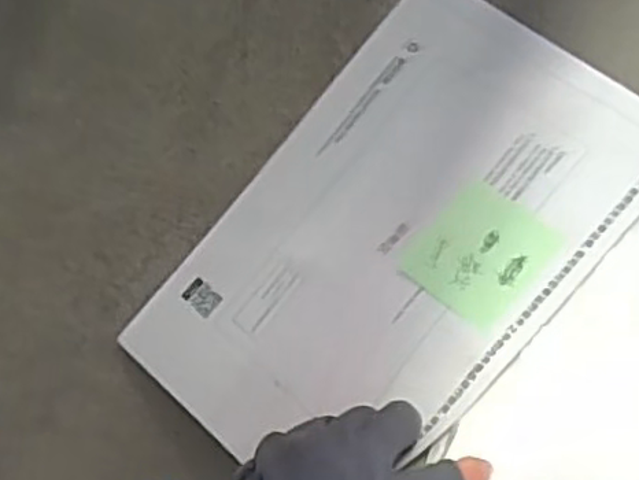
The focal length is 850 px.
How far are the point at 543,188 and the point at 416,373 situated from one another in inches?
5.28

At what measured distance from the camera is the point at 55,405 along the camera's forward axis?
0.584 meters

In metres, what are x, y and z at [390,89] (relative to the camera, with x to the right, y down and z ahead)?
(0.047, -0.099, 0.565)

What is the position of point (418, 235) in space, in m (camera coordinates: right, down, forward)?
(0.061, -0.003, 0.516)

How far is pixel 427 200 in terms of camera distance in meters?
0.527

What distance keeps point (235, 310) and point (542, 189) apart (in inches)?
8.25

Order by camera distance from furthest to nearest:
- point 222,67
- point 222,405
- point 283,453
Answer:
point 222,67 → point 222,405 → point 283,453

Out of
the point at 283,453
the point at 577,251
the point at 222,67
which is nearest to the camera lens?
the point at 283,453

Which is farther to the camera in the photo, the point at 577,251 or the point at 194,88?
the point at 194,88

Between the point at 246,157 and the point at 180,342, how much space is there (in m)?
0.132

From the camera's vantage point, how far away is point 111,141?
0.611 m

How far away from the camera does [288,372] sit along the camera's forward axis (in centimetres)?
52.4

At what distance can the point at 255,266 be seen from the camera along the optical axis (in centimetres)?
56.0

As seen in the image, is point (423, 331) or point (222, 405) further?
point (222, 405)

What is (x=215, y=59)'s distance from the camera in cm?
60.6

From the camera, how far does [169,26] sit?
24.24 inches

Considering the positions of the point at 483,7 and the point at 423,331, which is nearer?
the point at 423,331

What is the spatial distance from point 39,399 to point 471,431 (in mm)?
298

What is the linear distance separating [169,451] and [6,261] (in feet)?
0.584

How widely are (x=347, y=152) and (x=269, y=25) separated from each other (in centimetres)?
11.2

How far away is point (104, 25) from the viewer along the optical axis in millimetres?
627

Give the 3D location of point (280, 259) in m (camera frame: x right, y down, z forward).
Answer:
(-0.024, 0.013, 0.555)

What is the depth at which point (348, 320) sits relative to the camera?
0.514 m
